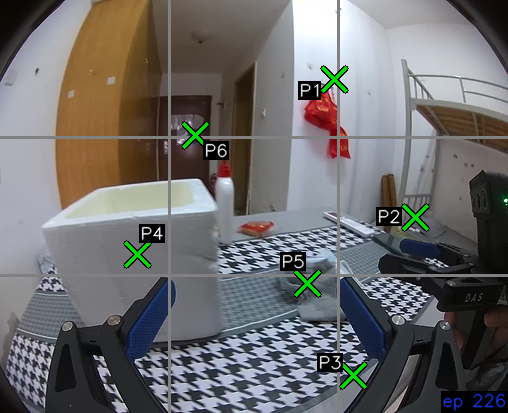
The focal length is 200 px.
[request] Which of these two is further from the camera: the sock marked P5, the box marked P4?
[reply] the sock
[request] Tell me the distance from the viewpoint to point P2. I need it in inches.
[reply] about 50.2 inches
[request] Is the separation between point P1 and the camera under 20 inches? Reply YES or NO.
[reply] NO
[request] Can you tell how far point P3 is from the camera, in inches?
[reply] about 5.7 inches
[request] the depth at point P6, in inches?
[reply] about 134.8 inches
